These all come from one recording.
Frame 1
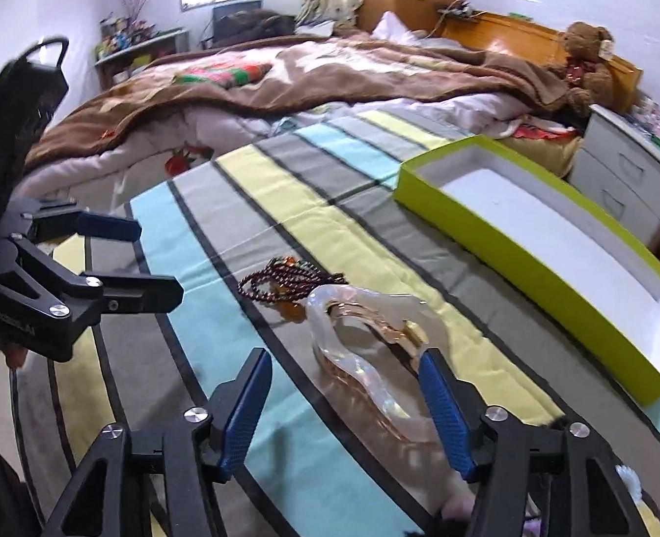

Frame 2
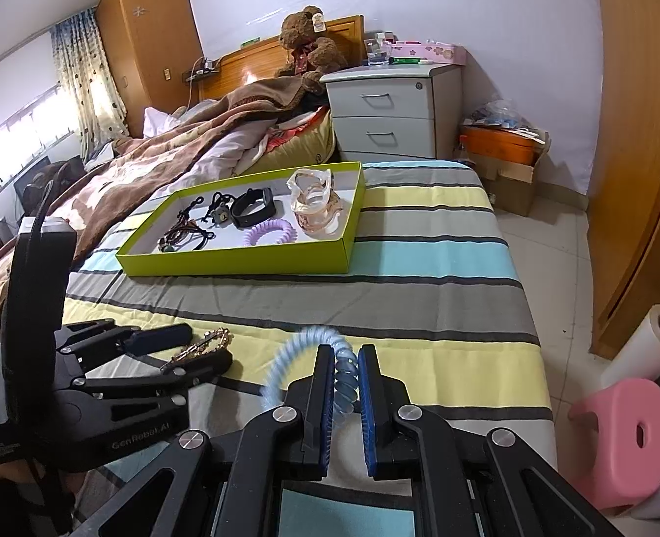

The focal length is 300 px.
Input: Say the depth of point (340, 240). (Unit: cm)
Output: 22.3 cm from the camera.
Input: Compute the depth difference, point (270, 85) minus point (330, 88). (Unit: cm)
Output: Depth difference is 14.2 cm.
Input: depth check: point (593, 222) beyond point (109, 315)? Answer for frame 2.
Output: Yep.
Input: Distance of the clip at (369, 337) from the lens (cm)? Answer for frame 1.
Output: Approximately 16.4 cm.
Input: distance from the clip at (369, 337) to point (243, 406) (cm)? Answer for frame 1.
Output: That's roughly 9.6 cm.
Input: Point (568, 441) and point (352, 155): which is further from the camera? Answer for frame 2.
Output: Point (352, 155), I'd say.
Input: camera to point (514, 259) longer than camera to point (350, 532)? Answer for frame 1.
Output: Yep.
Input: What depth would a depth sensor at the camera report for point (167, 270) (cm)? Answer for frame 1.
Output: Around 19.6 cm.
